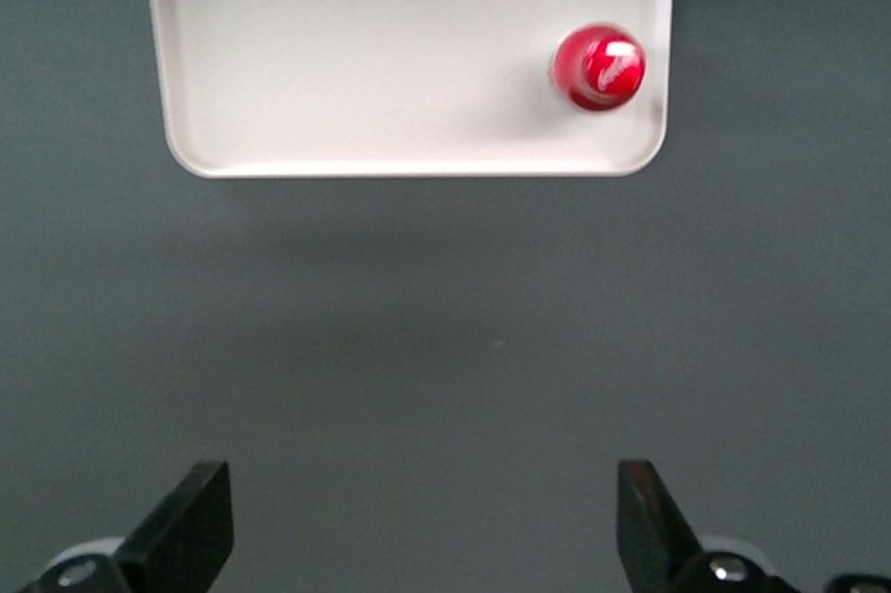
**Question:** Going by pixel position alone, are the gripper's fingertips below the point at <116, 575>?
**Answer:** no

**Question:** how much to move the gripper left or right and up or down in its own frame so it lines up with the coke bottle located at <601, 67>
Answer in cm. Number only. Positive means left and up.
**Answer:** [-7.6, 11.8]

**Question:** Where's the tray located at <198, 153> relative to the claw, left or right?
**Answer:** left

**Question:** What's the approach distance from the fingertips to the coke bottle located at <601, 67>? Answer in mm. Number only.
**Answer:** 173

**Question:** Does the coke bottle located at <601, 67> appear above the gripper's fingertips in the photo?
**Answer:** yes

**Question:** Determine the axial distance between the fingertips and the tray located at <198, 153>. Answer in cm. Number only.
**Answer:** 37.3

